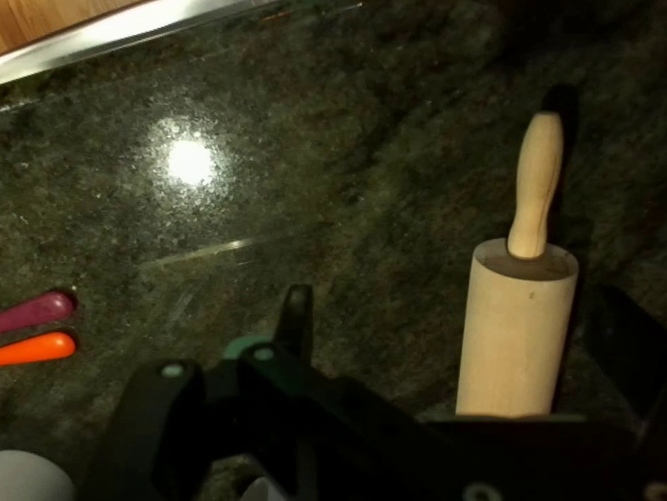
What depth does the camera see the pin seen at (517, 334) at, in metres? Return JSON. Answer: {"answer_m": 0.304}
What depth does the camera see the surface at (224, 209) at, in metres? Return JSON. Answer: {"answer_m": 0.349}
What depth does the camera see the surface at (251, 107) at, in metres? Return JSON. Answer: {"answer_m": 0.319}
What depth does the camera see the surface at (406, 52) at, in metres? Return JSON. Answer: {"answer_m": 0.298}
What depth does the camera see the surface at (170, 306) at, in metres? Return JSON. Answer: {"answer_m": 0.386}
What depth does the camera see the surface at (308, 165) at, in metres? Return JSON. Answer: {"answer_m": 0.332}
Give me the depth of the surface at (345, 97). I need it in metres. Return JSON. Answer: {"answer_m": 0.311}
